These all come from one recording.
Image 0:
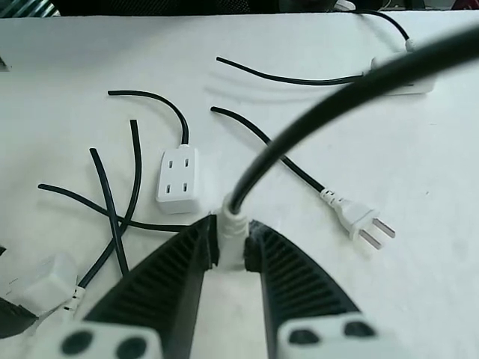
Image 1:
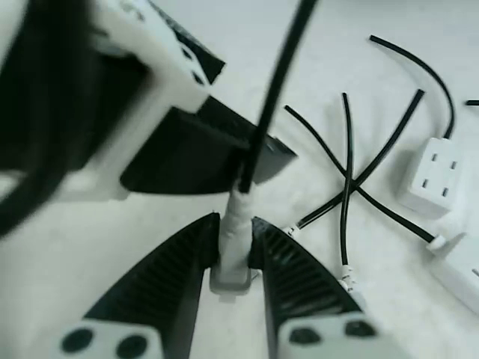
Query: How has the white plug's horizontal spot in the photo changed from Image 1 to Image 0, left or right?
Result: Left
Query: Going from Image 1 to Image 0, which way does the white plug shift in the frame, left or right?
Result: Left
